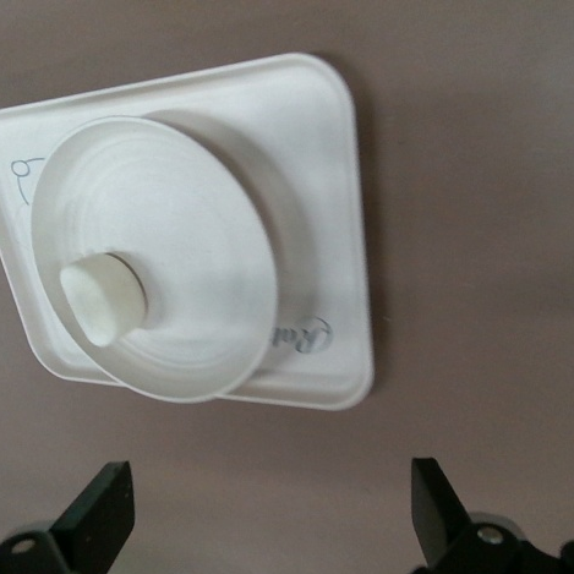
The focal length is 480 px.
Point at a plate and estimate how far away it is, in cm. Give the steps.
Position in the image: (131, 190)
Endpoints: (86, 123), (221, 394)
Size in the image = √((221 - 86)² + (394 - 123)²) = 303 px
Physical size ≈ 20.2 cm
Distance = focal length · physical size / size in the image = 480 · 20.2 / 303 = 32.0 cm
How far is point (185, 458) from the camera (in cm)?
40.4
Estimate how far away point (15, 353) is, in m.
0.44
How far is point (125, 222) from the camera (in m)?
0.33
